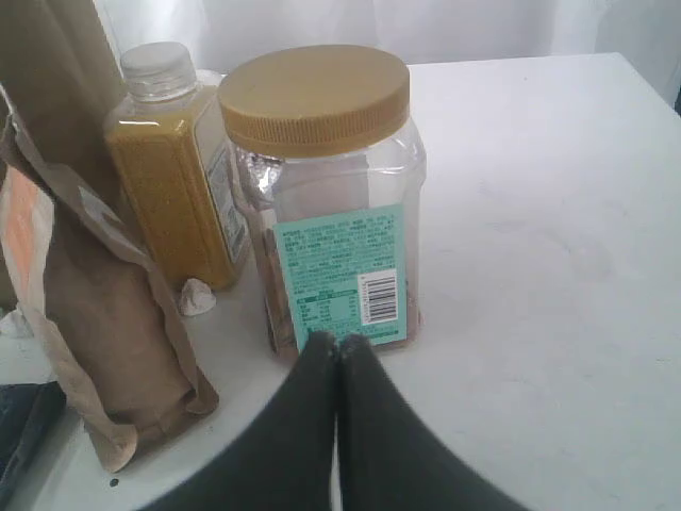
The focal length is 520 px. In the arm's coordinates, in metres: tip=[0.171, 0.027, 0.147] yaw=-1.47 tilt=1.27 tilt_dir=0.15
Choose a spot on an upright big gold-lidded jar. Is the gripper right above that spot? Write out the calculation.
Upright big gold-lidded jar: at (326, 182)
Where the gripper would land: below the image
Gap right in the image ≈ -0.009 m
Gap up in the image ≈ 0.130 m
Image right, in the arm's axes = (cos(yaw), sin(yaw)) = (cos(-1.47), sin(-1.47)) = (0.101, -0.995)
Image up, in the arm's axes = (-sin(yaw), cos(yaw)) = (0.995, 0.101)
Move = gap right × image right + gap up × image up = -0.009 × (0.101, -0.995) + 0.130 × (0.995, 0.101) = (0.128, 0.022) m
Target = tip + move = (0.171, 0.027) + (0.128, 0.022) = (0.299, 0.049) m
Length of the move = √(0.128² + 0.022²) = 0.130 m
Lined up (within 0.02 m)? 0.130 ≥ 0.02, so no
